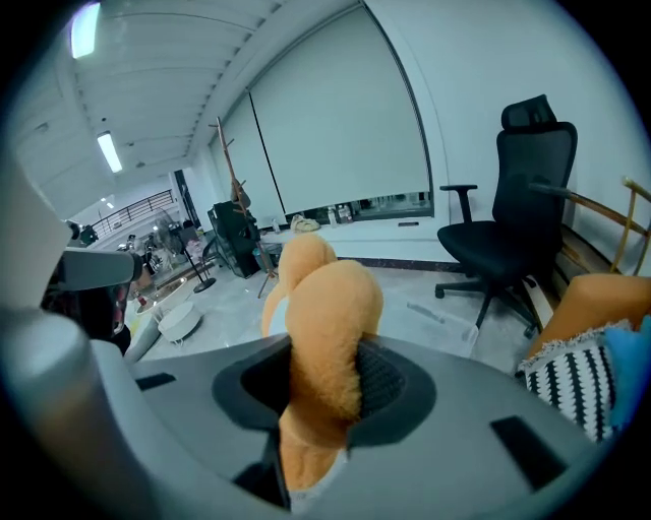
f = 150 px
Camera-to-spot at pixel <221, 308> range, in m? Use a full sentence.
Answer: The range from the camera to the spot at pixel <221, 308> is 1.4 meters.
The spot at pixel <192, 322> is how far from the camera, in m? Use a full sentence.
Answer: The distance from the camera to the spot at pixel <192, 322> comes out to 1.1 meters.
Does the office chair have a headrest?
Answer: Yes, the office chair has a headrest.
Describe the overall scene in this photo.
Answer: A wide, fisheye view shows a bright white room with a pale floor, large windows covered by blinds and strip lights on the ceiling. A fuzzy orange object sits at the gripper in the foreground. A black office chair stands on the right near some cushions, and the left side is cluttered with assorted items.
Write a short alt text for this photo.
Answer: A fisheye view of a gripper with a fuzzy orange object in a white room with an office chair.
